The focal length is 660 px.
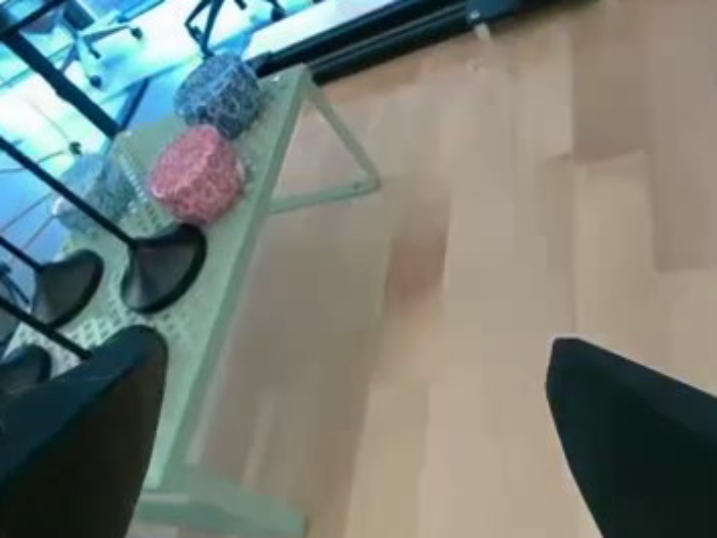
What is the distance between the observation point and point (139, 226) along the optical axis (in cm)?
48.8

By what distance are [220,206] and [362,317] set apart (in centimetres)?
14.9

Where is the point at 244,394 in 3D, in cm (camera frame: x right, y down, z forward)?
(-9.2, 10.1, 52.5)

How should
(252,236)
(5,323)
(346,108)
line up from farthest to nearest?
(5,323) > (346,108) > (252,236)

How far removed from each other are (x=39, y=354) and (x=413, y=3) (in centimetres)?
50.6

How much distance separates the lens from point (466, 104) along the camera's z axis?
58.8cm

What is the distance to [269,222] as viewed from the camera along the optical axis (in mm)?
637

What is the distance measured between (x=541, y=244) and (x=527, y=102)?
147 mm

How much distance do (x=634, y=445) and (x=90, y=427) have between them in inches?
2.68

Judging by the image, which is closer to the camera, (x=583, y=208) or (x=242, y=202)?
(x=242, y=202)

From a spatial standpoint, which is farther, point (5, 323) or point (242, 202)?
point (5, 323)

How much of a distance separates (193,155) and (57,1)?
6.580 ft

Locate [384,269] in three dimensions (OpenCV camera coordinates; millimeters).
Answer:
(19, 0, 526)

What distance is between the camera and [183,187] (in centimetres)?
40.5

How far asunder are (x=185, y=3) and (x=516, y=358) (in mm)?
3377

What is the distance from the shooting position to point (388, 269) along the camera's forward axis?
1.722 ft

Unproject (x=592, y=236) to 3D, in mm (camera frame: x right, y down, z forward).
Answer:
(152, -22, 449)

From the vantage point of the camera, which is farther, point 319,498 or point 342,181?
point 342,181

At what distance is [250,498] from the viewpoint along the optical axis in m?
0.38

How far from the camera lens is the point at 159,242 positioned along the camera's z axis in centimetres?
41.7

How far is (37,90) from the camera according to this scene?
11.223 feet

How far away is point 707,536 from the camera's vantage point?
3.00 inches

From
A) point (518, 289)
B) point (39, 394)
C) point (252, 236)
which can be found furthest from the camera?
point (518, 289)
